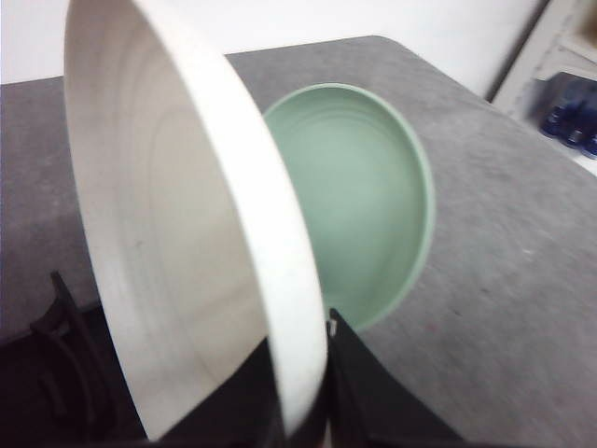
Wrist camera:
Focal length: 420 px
[request] Along the viewing direction, how far away is the white plate @ (178, 233)? Use centimeters. Roughly is fine.
[reply] 19
[request] What distance is the surface at (520, 44) from the camera at? Use centimeters. Roughly is fine.
[reply] 129
[request] depth from camera for the surface at (316, 289)
Use centimeters. Roughly is fine.
[reply] 8
